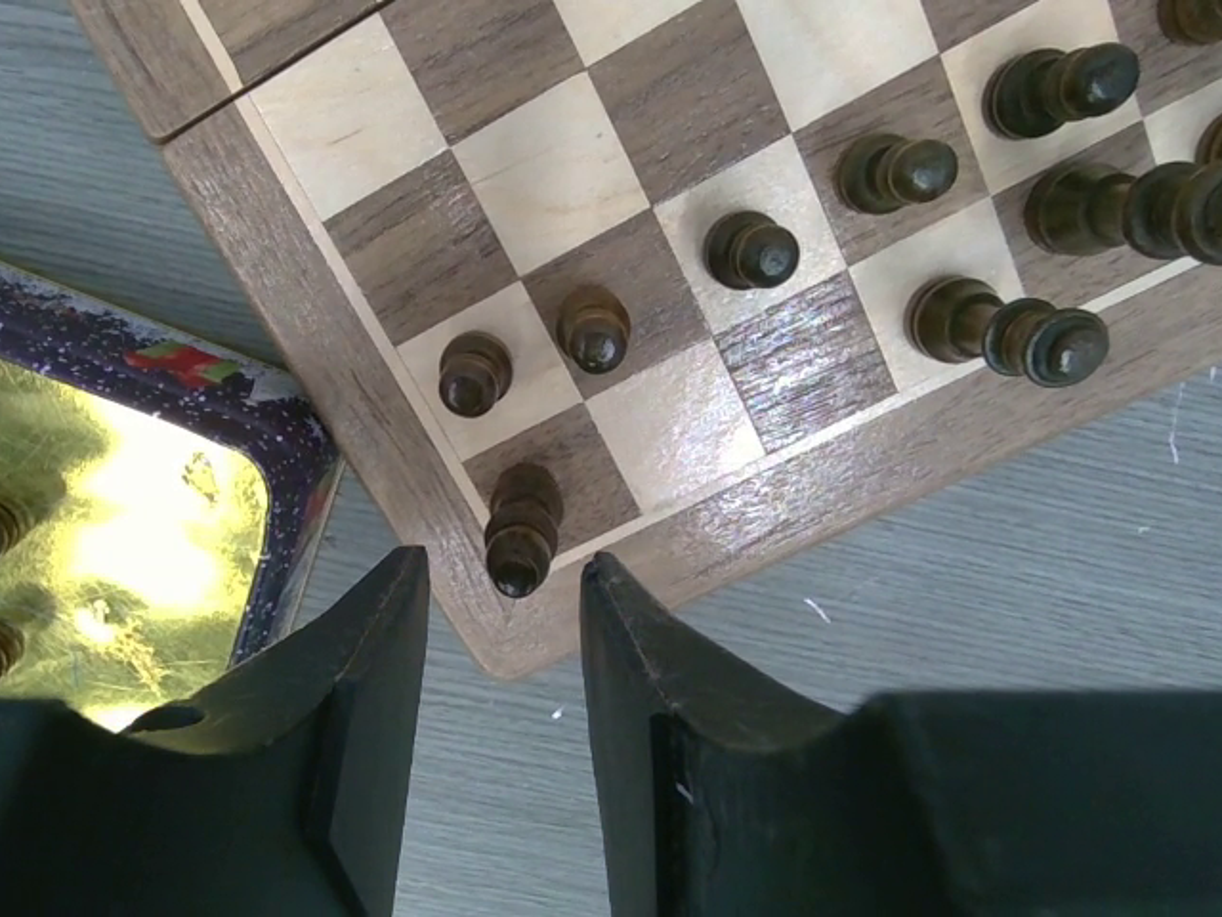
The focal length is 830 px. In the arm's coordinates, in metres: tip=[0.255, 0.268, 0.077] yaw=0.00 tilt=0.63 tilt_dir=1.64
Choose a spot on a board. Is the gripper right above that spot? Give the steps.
Board: pixel (499, 153)
Going straight down, the gripper lands at: (498, 568)
Gap right in the picture ≈ -0.002 m
Gap up in the picture ≈ 0.074 m
Picture right, in the arm's axes = (cos(yaw), sin(yaw)) = (cos(0.00), sin(0.00)) = (1.000, 0.000)
Picture up, in the arm's axes = (-sin(yaw), cos(yaw)) = (0.000, 1.000)
Move = gap right · picture right + gap up · picture up = -0.002 · (1.000, 0.000) + 0.074 · (0.000, 1.000) = (-0.002, 0.074) m
Goal = tip + move = (0.255, 0.268) + (-0.002, 0.074) = (0.253, 0.342) m
Distance to move = √((-0.002)² + 0.074²) = 0.074 m
Lined up (within 0.02 m)? 0.074 ≥ 0.02, so no
